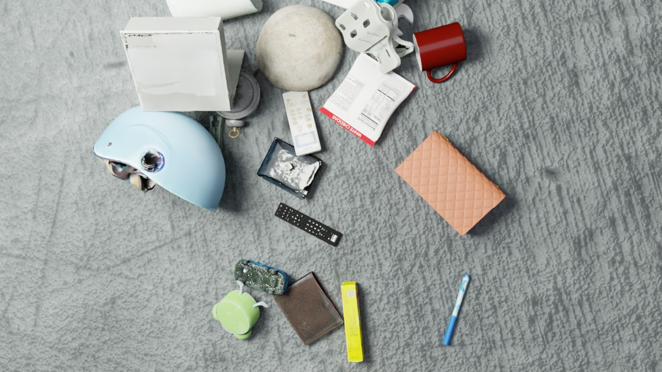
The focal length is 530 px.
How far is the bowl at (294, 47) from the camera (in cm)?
103.8
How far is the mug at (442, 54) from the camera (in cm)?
99.9
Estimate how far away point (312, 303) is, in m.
1.043
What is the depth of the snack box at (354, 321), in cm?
103.5
